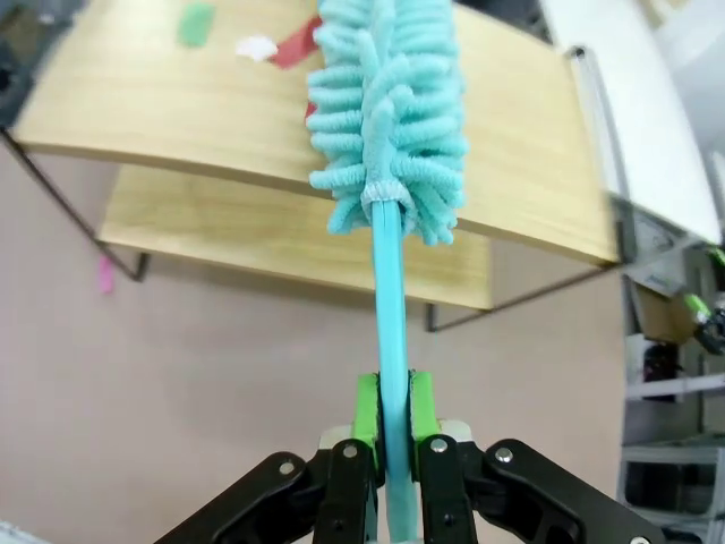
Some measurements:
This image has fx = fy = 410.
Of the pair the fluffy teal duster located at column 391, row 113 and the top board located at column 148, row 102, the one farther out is the top board.
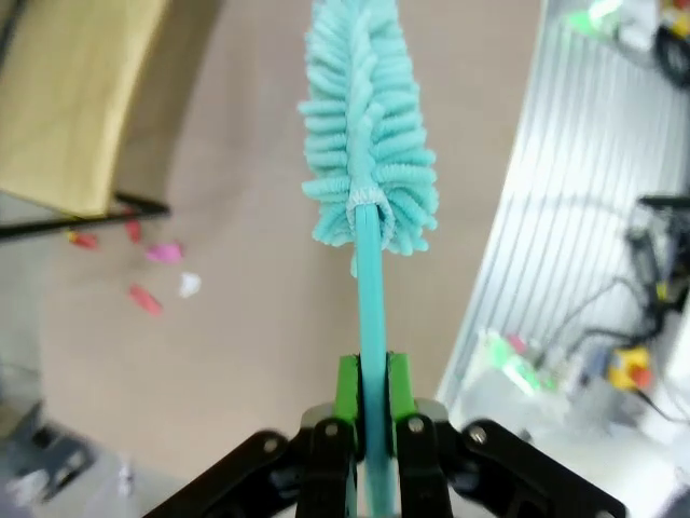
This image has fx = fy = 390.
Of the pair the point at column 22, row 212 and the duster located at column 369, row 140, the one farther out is the point at column 22, row 212.
